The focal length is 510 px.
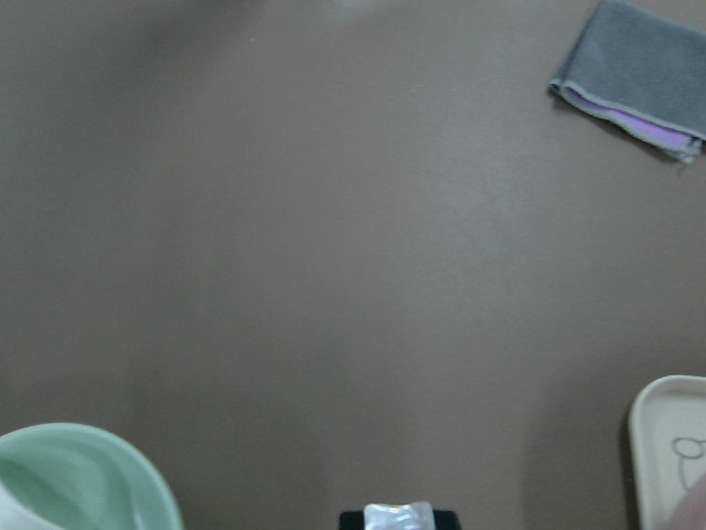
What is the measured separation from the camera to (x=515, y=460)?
306 millimetres

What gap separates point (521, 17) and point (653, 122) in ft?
0.476

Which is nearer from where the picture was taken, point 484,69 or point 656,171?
point 656,171

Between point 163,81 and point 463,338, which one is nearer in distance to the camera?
point 463,338

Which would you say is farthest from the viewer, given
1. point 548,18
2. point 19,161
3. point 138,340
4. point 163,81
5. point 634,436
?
point 548,18

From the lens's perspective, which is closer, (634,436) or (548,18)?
(634,436)

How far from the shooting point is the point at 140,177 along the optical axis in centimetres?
37.6

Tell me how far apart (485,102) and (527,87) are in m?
0.039

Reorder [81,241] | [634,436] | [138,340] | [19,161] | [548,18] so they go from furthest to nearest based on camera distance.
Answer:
[548,18] → [19,161] → [81,241] → [138,340] → [634,436]

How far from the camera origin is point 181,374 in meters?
0.321

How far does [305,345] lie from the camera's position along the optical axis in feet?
1.083

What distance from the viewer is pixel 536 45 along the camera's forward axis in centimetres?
43.2

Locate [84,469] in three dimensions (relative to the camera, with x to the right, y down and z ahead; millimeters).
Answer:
(-149, 114, 280)

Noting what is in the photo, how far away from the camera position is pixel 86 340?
0.329 metres

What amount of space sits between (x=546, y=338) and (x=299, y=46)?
0.990ft

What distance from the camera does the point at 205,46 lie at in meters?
0.425

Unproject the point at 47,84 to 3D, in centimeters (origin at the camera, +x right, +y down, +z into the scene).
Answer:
(-24.5, -14.3, 40.7)

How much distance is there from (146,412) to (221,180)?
0.550 ft

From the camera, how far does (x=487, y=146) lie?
39.3 cm

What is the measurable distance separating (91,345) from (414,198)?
240 millimetres

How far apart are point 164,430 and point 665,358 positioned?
1.051 ft

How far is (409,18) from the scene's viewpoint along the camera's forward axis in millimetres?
442

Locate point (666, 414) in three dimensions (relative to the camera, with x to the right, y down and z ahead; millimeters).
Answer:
(193, 94, 315)
